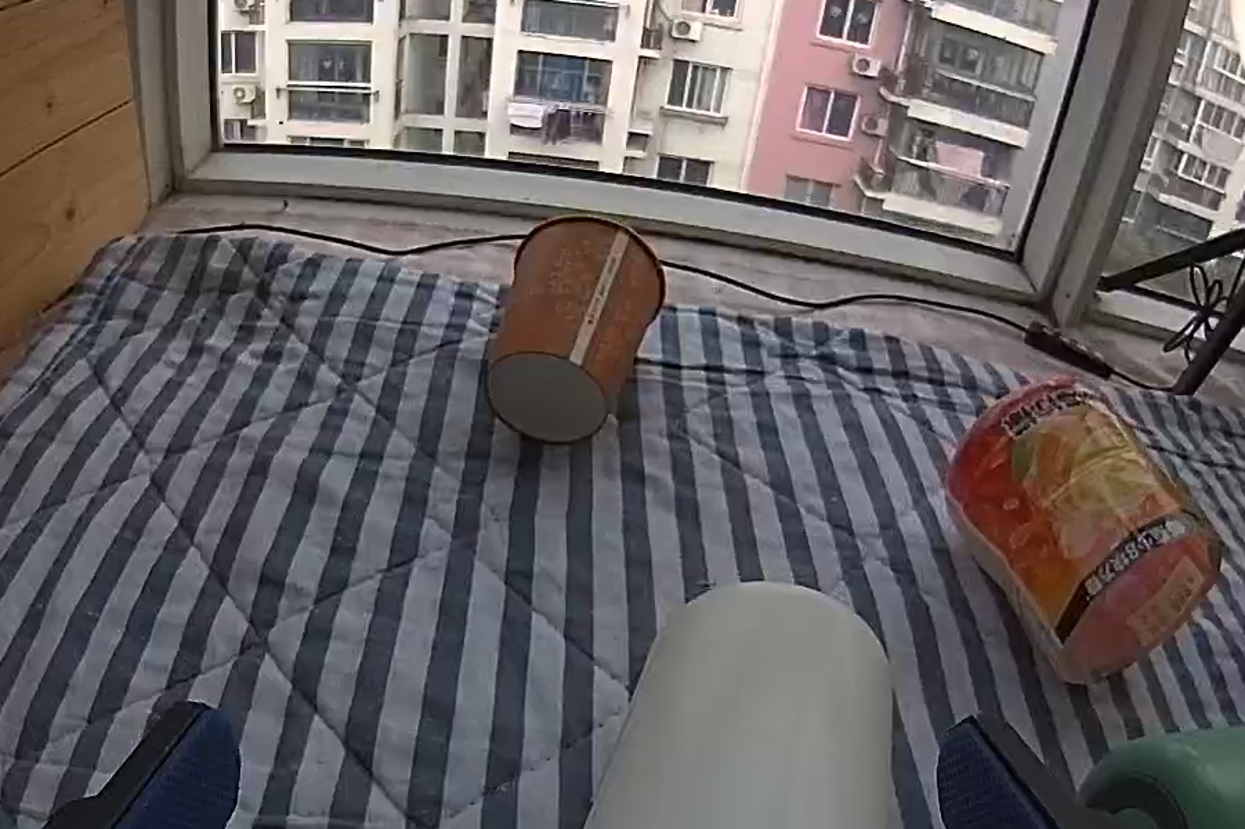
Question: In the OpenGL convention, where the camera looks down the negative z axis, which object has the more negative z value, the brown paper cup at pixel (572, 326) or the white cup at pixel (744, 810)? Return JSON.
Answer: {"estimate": "the brown paper cup"}

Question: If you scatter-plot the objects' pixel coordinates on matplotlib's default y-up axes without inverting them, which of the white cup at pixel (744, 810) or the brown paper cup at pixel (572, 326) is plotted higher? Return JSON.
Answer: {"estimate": "the white cup"}

